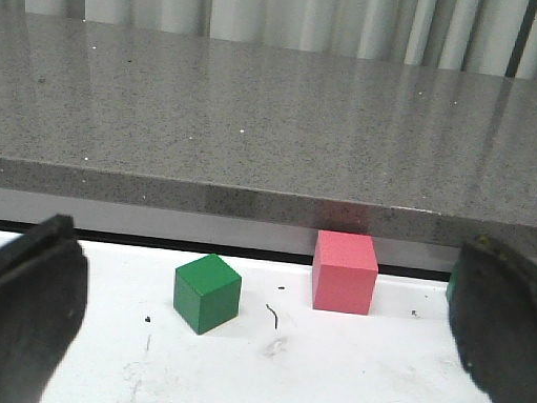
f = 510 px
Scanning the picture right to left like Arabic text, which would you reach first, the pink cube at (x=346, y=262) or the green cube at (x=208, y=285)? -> The pink cube
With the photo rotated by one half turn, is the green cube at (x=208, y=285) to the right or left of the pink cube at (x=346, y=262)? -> Right
